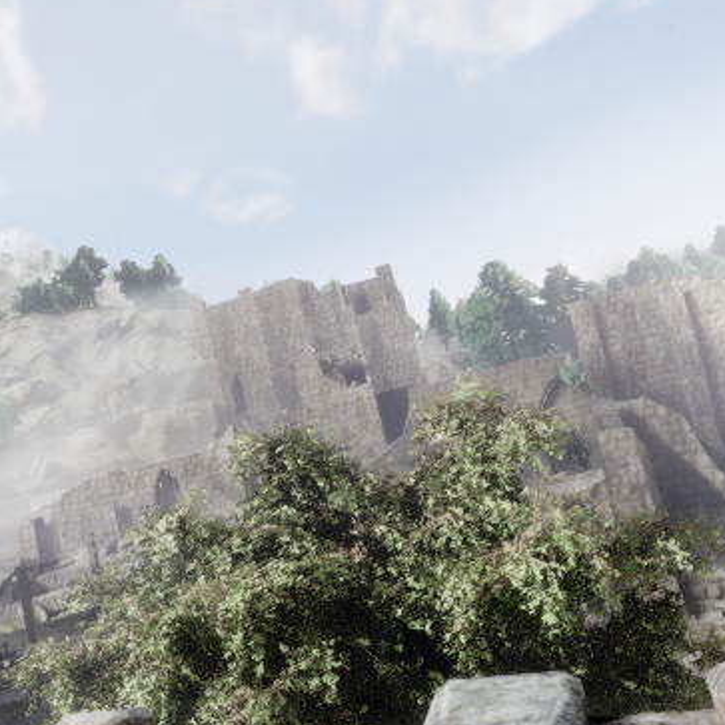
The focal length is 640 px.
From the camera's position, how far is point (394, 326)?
206ft

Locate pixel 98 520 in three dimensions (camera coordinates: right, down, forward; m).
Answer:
(-17.45, 10.41, 41.80)

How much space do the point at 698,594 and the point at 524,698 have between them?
20775 millimetres

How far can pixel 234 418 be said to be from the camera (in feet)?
197

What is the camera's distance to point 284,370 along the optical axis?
62.6m

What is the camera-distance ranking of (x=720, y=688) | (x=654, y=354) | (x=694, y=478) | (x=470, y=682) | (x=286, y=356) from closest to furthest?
(x=720, y=688) < (x=470, y=682) < (x=694, y=478) < (x=654, y=354) < (x=286, y=356)

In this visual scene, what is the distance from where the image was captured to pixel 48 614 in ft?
118

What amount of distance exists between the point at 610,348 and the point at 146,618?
37.0 meters

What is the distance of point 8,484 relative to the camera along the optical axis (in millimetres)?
77006

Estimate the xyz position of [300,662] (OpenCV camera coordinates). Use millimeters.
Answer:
(-666, 3168, 6755)

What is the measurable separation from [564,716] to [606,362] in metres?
39.4

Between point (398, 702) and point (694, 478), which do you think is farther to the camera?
point (694, 478)

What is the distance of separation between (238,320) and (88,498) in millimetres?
25387

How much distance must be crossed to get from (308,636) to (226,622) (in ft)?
3.28

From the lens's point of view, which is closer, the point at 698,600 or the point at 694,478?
the point at 698,600

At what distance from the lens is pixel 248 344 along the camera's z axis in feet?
206

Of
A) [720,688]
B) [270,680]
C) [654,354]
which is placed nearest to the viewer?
[720,688]

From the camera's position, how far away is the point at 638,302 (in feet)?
128

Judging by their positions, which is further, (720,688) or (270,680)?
(270,680)

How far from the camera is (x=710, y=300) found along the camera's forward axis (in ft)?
124

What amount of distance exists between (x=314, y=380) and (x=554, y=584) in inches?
1872

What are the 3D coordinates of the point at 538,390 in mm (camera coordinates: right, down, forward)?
(11062, 1782, 40763)

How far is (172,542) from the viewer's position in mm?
8527
